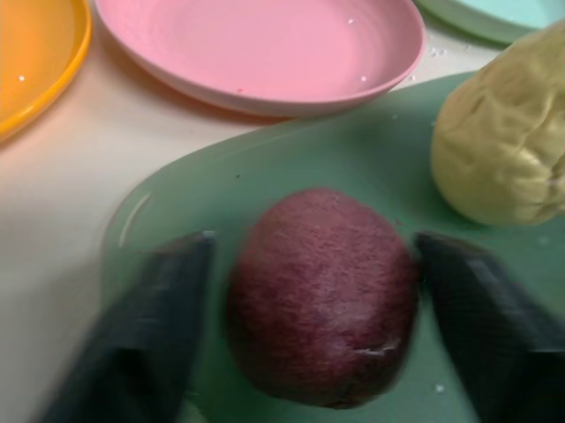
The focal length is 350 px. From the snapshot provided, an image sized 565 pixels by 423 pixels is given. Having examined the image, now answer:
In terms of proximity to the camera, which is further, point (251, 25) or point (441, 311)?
point (251, 25)

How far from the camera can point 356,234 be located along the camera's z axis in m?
0.09

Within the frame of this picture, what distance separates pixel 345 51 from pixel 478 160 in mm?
142

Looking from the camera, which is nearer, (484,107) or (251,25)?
(484,107)

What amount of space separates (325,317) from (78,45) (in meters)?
0.19

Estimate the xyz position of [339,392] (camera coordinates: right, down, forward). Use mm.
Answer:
(13, 41, 78)

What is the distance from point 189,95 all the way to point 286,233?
11.5 cm

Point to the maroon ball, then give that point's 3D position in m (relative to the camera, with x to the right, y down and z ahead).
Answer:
(323, 295), at (0.009, 0.019, 0.079)

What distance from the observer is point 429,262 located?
0.297 ft

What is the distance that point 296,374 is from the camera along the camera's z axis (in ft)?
0.25

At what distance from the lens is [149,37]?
0.635 feet

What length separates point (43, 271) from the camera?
12.4 cm

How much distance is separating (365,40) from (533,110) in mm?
155

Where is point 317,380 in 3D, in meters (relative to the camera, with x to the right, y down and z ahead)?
(0.008, 0.037, 0.077)

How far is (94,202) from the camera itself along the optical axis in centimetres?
14.2

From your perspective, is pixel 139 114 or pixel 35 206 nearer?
pixel 35 206

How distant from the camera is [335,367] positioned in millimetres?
76

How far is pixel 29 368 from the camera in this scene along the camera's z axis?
10.8 cm
